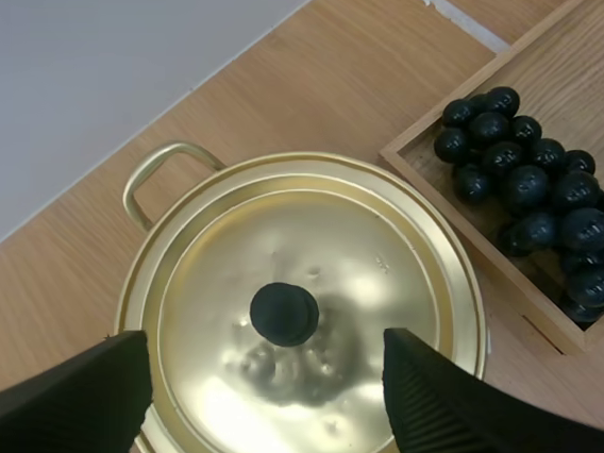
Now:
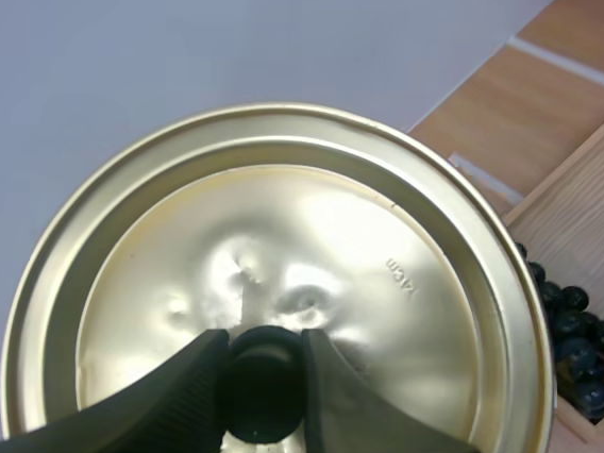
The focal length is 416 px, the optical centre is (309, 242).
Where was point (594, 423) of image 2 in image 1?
[584, 329]
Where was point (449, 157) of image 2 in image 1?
out of view
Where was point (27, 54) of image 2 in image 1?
out of view
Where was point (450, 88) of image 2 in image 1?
out of view
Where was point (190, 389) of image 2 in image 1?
on the gripper
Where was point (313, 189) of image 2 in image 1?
out of view
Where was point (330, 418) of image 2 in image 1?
on the gripper
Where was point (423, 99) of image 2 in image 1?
out of view
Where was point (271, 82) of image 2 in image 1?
out of view
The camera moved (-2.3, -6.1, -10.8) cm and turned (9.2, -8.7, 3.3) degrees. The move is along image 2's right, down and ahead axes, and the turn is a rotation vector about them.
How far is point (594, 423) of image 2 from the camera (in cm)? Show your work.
Same point in image 1: (584, 329)
Lens distortion: small
Corrected for the turn = (584, 329) rotated by (-9.2, 8.7, -3.3) degrees = (711, 397)
Shift in x = 711 - 594 = 117 px
Pixels from centre = 711 - 309 = 402 px
Depth = (focal length · move right - pixels from centre · move ahead) / shift = (416 · (-2.3) - 402 · (-10.8)) / 117 = (-956.8 - (-4341.6)) / 117 = 3384.8 / 117 = 28.9 cm
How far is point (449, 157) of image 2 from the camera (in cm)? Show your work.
Same point in image 1: out of view, so can't triangulate
Depth by eye ≈ 44.1 cm
